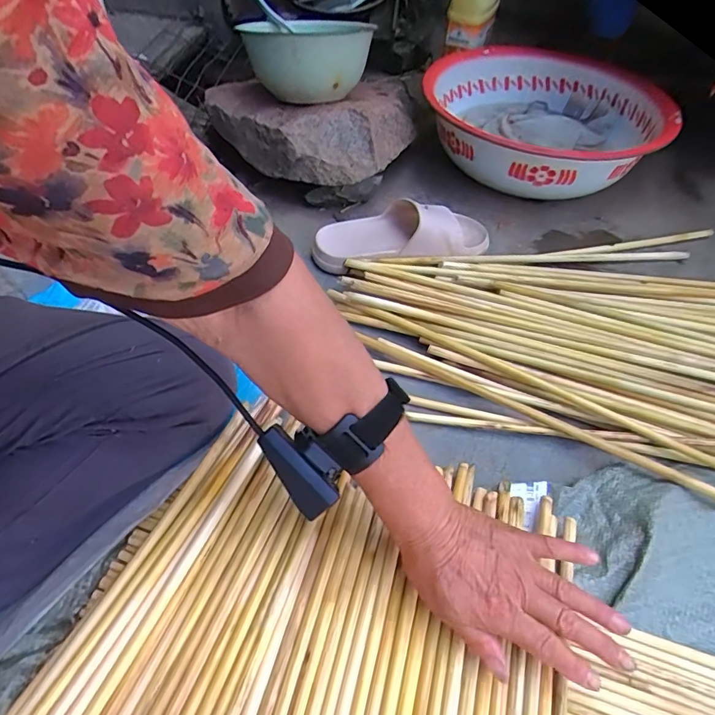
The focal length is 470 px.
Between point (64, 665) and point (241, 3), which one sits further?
point (241, 3)

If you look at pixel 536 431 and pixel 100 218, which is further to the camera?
pixel 536 431

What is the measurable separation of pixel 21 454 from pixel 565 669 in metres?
0.428

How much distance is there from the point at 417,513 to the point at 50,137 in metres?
0.284

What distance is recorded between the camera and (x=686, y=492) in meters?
0.442

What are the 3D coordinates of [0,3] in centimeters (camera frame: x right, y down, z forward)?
(-10.7, -10.6, 13.9)

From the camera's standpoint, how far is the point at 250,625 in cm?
35.6

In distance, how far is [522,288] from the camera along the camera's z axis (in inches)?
23.42

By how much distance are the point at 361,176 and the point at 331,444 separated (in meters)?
0.488

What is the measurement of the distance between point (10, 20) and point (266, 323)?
0.517 feet

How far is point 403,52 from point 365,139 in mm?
496

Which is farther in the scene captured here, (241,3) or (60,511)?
(241,3)

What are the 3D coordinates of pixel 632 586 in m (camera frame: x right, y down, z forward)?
(0.229, 0.190, 0.388)

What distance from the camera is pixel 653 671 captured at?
1.176ft

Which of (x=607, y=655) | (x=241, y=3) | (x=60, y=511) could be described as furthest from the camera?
(x=241, y=3)

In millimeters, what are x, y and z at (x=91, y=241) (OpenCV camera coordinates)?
(-115, -50, 201)

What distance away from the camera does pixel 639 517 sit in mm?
421

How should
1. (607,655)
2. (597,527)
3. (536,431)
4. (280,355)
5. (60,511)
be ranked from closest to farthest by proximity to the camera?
(280,355), (607,655), (60,511), (597,527), (536,431)

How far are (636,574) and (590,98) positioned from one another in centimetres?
86.2

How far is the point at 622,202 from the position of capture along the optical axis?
0.775 metres

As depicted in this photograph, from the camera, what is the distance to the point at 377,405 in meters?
0.306

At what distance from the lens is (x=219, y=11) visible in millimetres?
1002

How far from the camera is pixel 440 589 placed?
1.062ft
